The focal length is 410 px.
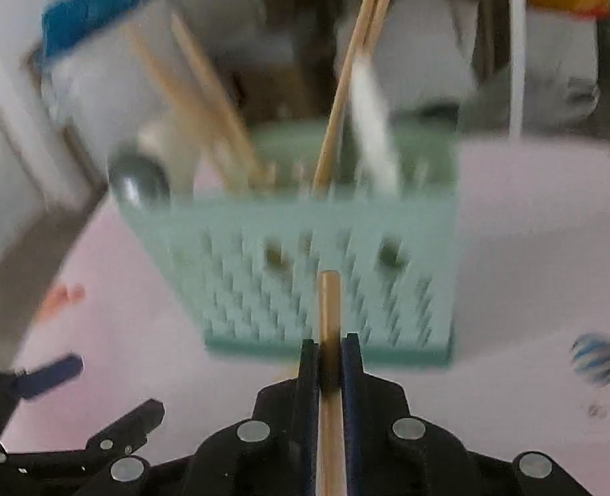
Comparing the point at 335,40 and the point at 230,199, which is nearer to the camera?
the point at 230,199

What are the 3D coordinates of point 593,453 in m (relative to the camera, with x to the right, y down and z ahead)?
(0.172, 0.124, 0.178)

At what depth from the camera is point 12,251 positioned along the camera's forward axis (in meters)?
1.515

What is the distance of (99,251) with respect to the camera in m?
0.438

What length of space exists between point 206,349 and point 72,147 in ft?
5.106

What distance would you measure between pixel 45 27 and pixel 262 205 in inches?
42.98

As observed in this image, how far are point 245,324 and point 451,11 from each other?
4.711 feet

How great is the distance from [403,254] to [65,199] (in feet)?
5.999

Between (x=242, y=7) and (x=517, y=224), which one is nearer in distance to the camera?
(x=517, y=224)

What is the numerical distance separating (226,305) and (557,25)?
5.580ft

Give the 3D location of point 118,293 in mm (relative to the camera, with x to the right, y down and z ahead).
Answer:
(-186, 44, 379)

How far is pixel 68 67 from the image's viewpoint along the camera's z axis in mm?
897

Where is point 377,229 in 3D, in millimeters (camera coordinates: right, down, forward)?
(33, -9, 184)

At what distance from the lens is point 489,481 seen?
2.56 inches

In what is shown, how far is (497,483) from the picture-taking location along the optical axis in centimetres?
6.4

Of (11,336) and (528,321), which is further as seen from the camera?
(11,336)

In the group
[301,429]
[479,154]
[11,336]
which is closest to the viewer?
[301,429]

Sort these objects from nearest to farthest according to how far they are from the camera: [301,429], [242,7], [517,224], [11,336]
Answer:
[301,429], [517,224], [11,336], [242,7]

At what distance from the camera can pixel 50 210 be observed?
5.461ft

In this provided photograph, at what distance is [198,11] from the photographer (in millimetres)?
1679

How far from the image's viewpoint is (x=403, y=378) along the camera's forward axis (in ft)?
0.837

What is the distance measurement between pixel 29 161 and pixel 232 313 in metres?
1.782

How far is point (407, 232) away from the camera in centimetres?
18.2
